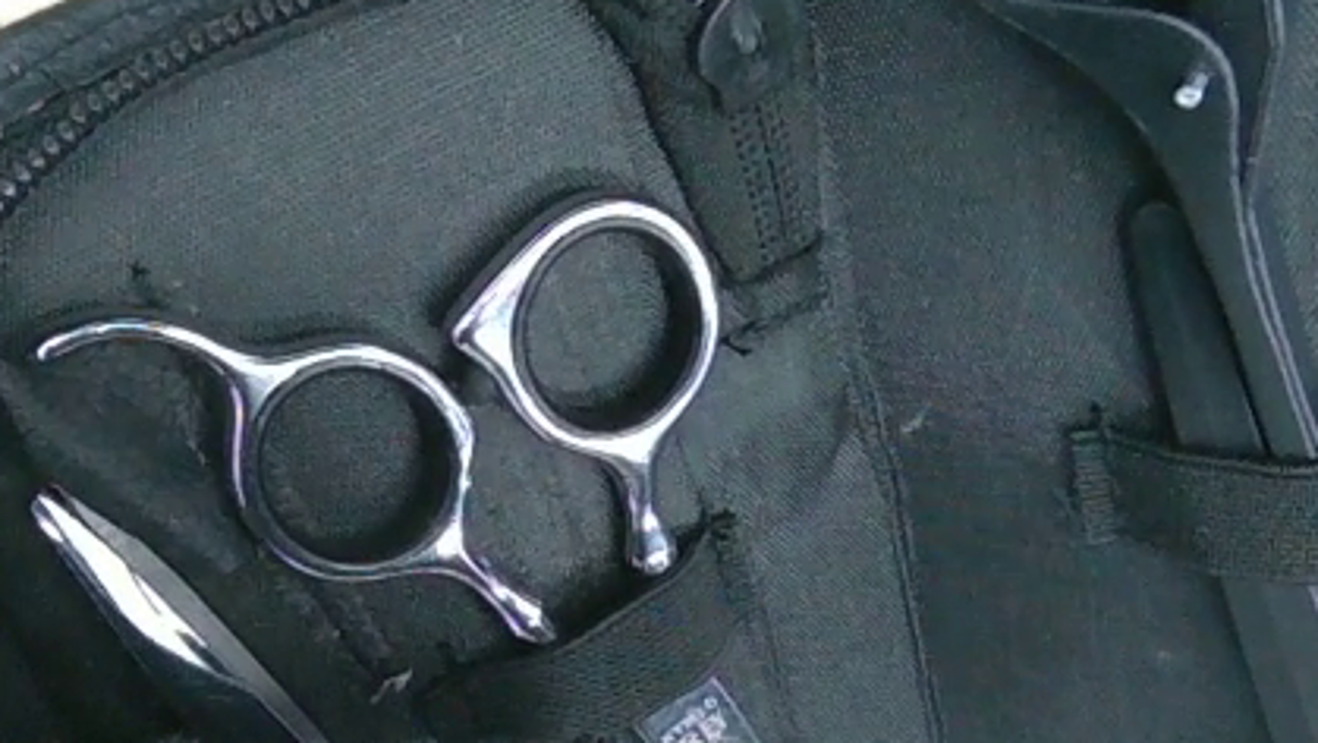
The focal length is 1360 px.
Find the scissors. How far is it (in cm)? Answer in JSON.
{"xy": [265, 376], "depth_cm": 12.9}
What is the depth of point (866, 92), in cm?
14.0
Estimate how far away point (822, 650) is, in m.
0.17
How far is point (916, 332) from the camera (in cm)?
15.3
